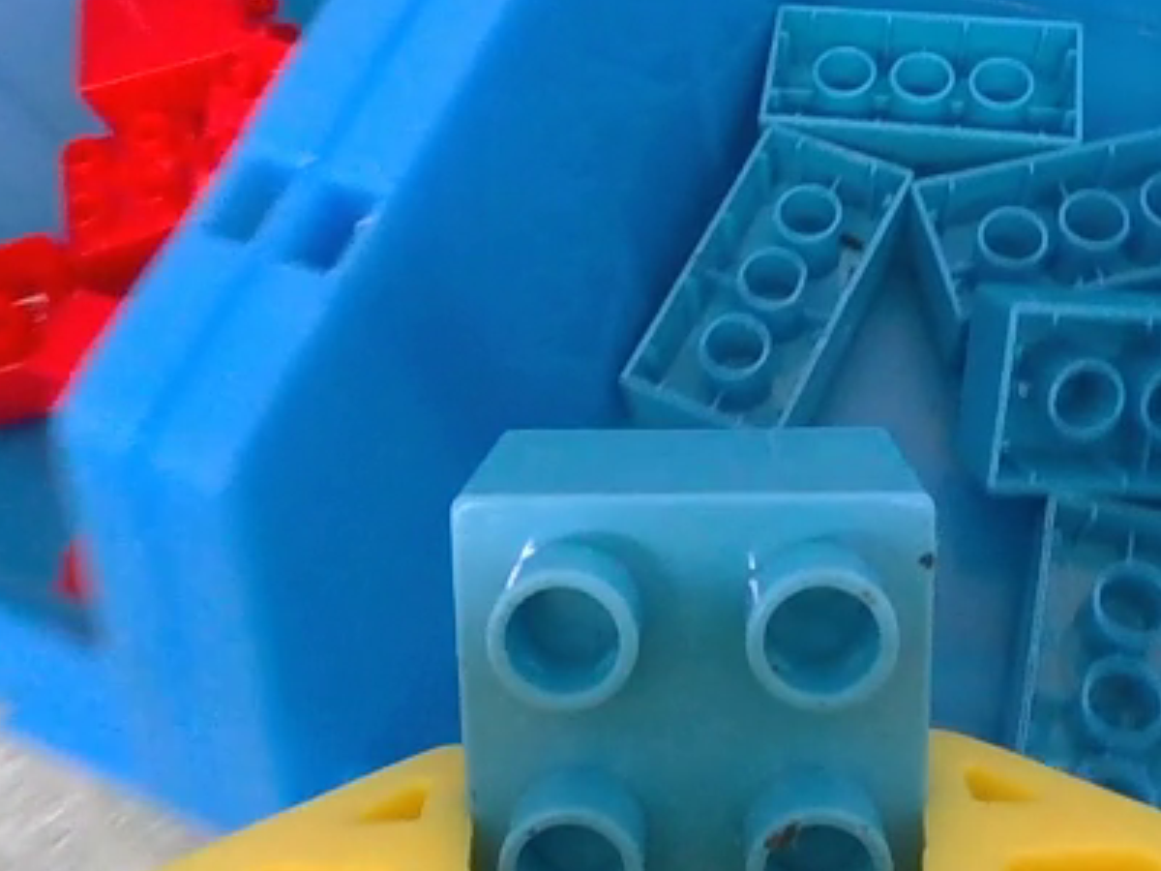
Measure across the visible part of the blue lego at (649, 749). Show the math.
Real span ≈ 3.0 cm
Endpoints: (465, 749), (927, 749)
Apparent span = 927 - 465 = 462 px
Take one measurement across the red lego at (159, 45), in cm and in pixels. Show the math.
Real span ≈ 4.3 cm
Endpoints: (80, 66), (273, 15)
Apparent span = sqrt((273 - 80)^2 + (66 - 15)^2) = 200 px
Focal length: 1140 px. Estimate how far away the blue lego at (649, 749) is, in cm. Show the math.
Distance = focal length * real span / apparent span = 1140 * 3.0 / 462 = 7.4 cm
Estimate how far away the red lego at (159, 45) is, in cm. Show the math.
Distance = focal length * real span / apparent span = 1140 * 4.3 / 200 = 24.5 cm
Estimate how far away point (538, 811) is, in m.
0.07
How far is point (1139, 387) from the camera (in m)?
0.19
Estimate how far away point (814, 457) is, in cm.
7.9
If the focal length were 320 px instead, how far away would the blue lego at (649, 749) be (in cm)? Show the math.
Distance = focal length * real span / apparent span = 320 * 3.0 / 462 = 2.1 cm
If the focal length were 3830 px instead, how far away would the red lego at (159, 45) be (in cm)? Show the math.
Distance = focal length * real span / apparent span = 3830 * 4.3 / 200 = 82.3 cm
